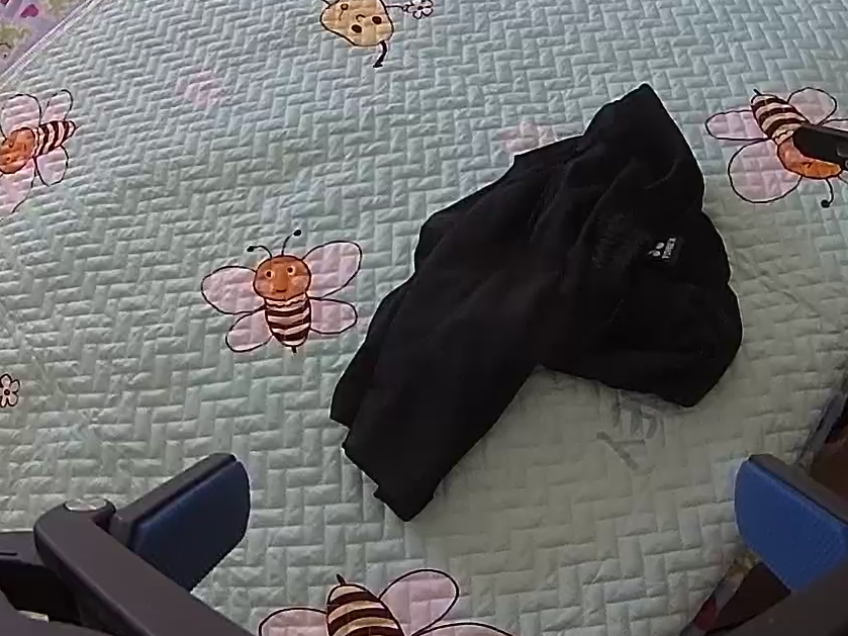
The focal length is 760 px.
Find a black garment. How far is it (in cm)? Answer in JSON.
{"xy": [587, 265], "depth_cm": 57.4}
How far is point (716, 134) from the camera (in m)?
0.698
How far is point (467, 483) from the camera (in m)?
0.551
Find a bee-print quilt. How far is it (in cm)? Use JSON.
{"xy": [144, 261], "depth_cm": 66.1}
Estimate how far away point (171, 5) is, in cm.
84.7
